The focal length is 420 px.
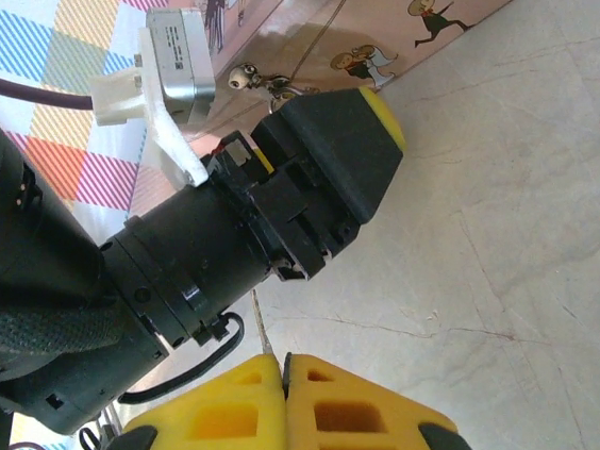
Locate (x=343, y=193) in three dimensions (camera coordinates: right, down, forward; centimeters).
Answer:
(1.7, -1.3, 17.0)

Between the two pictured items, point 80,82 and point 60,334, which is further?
point 80,82

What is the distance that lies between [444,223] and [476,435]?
90 millimetres

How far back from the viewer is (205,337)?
17.8cm

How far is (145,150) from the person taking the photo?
65.9 cm

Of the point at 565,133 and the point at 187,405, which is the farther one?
the point at 565,133

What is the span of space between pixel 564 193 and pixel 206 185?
0.139 metres

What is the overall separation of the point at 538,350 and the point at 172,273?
5.49 inches

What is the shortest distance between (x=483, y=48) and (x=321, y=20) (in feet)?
0.253

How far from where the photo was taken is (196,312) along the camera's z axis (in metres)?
0.163

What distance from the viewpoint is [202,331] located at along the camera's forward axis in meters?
0.175

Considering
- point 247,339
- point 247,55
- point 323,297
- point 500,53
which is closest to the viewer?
point 500,53

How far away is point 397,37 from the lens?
208 mm

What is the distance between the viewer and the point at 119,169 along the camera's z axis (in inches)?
28.83

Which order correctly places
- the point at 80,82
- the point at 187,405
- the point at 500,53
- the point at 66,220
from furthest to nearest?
the point at 80,82 → the point at 500,53 → the point at 66,220 → the point at 187,405

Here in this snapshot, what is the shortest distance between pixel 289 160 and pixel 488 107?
0.097 metres

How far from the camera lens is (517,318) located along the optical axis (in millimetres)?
166

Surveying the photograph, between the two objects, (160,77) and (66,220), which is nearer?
(66,220)

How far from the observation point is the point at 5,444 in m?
0.155

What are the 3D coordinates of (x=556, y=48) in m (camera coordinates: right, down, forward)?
(0.104, -0.071, 0.172)

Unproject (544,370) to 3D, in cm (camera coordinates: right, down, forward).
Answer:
(8.8, 5.3, 15.5)

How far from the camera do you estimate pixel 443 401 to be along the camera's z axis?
0.184 metres

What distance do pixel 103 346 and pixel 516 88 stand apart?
0.194m
